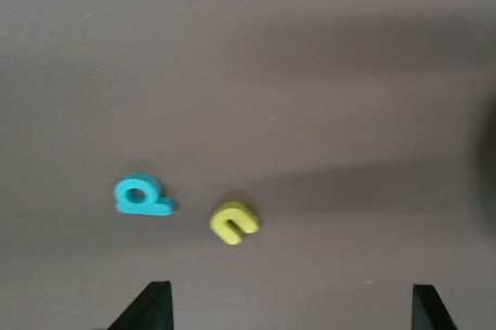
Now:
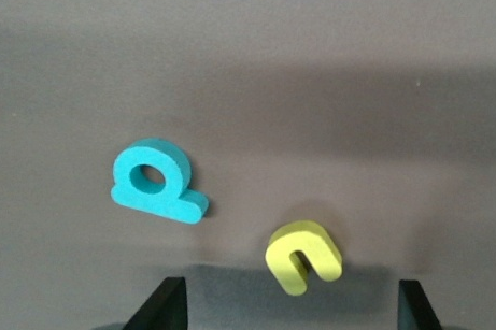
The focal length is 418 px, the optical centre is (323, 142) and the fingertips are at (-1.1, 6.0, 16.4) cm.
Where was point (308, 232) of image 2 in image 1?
[234, 208]
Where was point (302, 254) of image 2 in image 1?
[233, 221]
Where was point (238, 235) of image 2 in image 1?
[193, 216]
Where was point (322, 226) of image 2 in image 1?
[242, 203]
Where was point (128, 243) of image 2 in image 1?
[129, 234]
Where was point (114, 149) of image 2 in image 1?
[113, 181]
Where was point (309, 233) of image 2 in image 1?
[234, 209]
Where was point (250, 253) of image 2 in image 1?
[202, 225]
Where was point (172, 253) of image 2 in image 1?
[154, 234]
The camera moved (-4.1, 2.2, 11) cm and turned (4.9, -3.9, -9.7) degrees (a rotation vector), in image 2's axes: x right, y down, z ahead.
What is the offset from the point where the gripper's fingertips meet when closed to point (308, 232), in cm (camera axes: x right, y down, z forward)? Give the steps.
Same point in image 1: (234, 208)
Lens distortion: small
With the camera's turn undone = (234, 208) rotated by (-4.9, 3.9, 9.7) degrees = (249, 230)
Shift in x = 249 − 308 = -59 px
Pixels from centre = 249 − 323 = -74 px
Depth = (focal length × move right − pixels from centre × move ahead) / shift = (418 × (-4.1) − (-74) × 11) / (-59) = (-1713.8 − (-814)) / (-59) = -899.8 / (-59) = 15.3 cm
Right of the camera = (x − centre x) × depth / focal length = (308 − 323) × 15.3 / 418 = -0.5 cm
Down from the camera = (y − centre y) × depth / focal length = (232 − 142) × 15.3 / 418 = 3.3 cm
From the fingertips = (right, down, depth) − fingertips = (-0.5, 3.3, 15.3) − (-1.1, 6.0, 16.4) = (0.6, -2.7, -1.1) cm
Would the fingertips close on that exact spot? no
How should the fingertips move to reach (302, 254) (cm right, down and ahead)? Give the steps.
Same point in image 1: (233, 221)
Lens distortion: small
With the camera's turn undone = (233, 221) rotated by (-4.9, 3.9, 9.7) degrees = (246, 243)
Shift in x = 246 − 302 = -56 px
Pixels from centre = 246 − 323 = -77 px
Depth = (focal length × move right − pixels from centre × move ahead) / shift = (418 × (-4.1) − (-77) × 11) / (-56) = (-1713.8 − (-847)) / (-56) = -866.8 / (-56) = 15.5 cm
Right of the camera = (x − centre x) × depth / focal length = (302 − 323) × 15.5 / 418 = -0.8 cm
Down from the camera = (y − centre y) × depth / focal length = (254 − 142) × 15.5 / 418 = 4.2 cm
From the fingertips = (right, down, depth) − fingertips = (-0.8, 4.2, 15.5) − (-1.1, 6.0, 16.4) = (0.3, -1.8, -0.9) cm
Would the fingertips close on that exact spot? no
